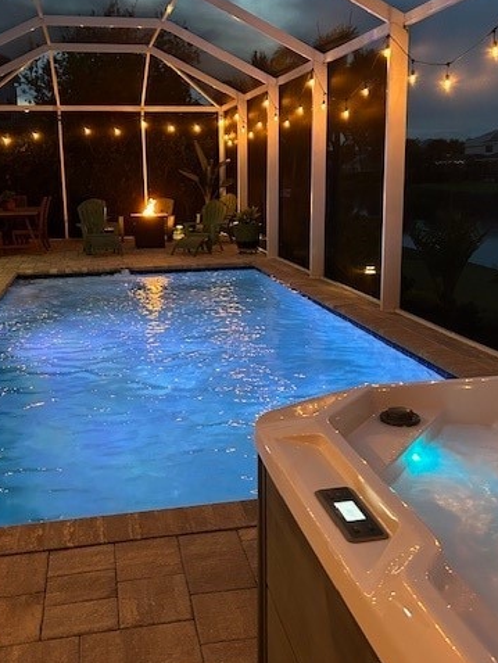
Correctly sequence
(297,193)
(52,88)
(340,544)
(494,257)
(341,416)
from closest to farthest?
1. (340,544)
2. (341,416)
3. (494,257)
4. (297,193)
5. (52,88)

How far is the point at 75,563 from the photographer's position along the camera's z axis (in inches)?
92.4

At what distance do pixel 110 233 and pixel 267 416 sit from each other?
30.1 ft

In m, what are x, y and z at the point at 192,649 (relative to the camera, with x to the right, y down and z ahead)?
(-0.17, 0.93, 1.96)

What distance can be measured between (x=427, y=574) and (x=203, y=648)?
3.29 ft

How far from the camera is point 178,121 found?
1306cm

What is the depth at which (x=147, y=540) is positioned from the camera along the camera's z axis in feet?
8.20

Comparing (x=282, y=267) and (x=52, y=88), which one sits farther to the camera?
(x=52, y=88)

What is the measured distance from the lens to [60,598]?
2.16 m

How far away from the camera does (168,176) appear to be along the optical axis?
1325 centimetres

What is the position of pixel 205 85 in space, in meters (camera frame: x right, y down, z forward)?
(-0.82, -4.70, 12.29)

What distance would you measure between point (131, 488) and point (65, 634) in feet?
5.48

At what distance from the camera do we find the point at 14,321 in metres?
6.93

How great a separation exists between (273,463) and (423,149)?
17.7 ft

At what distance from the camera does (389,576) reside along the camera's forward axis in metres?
1.20

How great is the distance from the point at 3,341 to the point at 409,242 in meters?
4.06

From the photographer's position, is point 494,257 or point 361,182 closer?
point 494,257

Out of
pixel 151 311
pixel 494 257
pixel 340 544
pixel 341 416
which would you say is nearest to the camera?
pixel 340 544

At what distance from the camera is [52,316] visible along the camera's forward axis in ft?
23.6

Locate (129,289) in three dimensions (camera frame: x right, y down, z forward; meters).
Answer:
(-1.58, -0.56, 8.62)

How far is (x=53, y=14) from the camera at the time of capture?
27.7 ft

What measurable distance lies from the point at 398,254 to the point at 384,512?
530 centimetres

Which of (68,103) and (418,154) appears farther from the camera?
(68,103)
